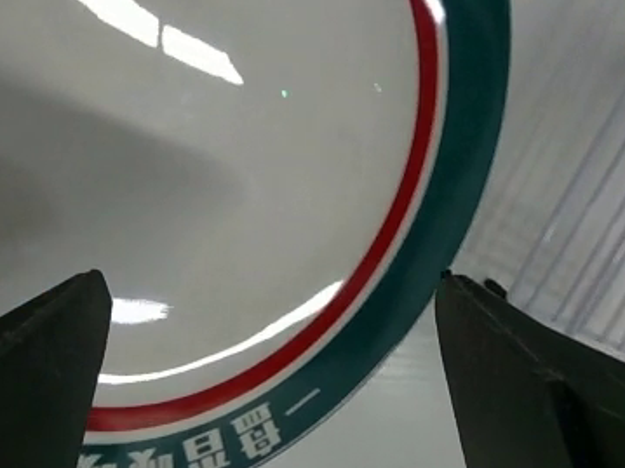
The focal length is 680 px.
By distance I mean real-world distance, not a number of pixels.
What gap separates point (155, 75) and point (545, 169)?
19.0 cm

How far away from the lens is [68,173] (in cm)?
15.8

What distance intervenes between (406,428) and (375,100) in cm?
16.0

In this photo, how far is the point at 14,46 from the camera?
0.455 ft

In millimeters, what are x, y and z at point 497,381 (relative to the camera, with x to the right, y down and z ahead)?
(29, 23, 107)

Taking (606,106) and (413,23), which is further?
(606,106)

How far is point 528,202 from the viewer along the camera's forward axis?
29.4 cm

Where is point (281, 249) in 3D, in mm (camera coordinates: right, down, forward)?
(-10, 5, 209)

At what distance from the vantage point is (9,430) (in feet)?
0.323

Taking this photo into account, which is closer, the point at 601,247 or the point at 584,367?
the point at 584,367

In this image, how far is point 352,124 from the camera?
20.7cm

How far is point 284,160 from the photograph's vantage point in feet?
0.645

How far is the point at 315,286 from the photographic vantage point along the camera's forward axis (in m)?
0.221

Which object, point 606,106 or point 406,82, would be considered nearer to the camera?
point 406,82

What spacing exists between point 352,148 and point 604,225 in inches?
7.66

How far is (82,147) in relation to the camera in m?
0.157

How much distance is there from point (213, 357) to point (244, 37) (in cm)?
9.4

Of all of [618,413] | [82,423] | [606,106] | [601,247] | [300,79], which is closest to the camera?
[618,413]

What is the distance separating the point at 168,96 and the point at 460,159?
0.105 metres

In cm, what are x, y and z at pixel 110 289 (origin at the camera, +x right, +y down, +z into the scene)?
(-5.3, 1.4, 17.7)

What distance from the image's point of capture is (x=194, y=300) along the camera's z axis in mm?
195

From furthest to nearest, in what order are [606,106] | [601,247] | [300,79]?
1. [601,247]
2. [606,106]
3. [300,79]

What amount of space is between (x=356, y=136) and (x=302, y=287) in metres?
0.051
